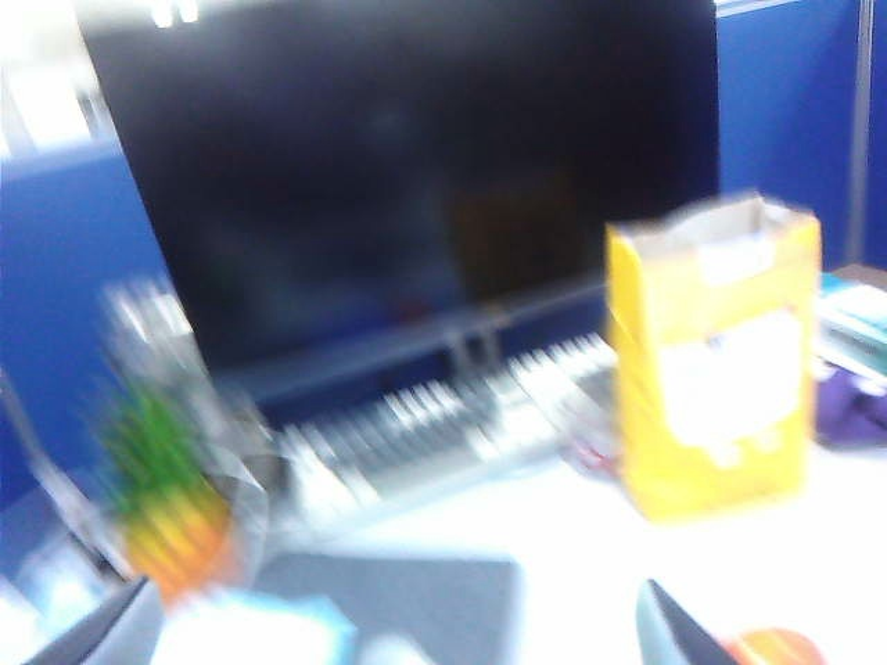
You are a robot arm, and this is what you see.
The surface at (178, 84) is 17.9 inches above the work surface.
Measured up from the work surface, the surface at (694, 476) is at 2.5 inches.
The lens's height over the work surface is 16.6 inches.
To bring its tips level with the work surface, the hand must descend 13.9 inches.
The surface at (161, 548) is 3.3 inches above the work surface.
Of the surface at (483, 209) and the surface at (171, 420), the surface at (171, 420) is lower.
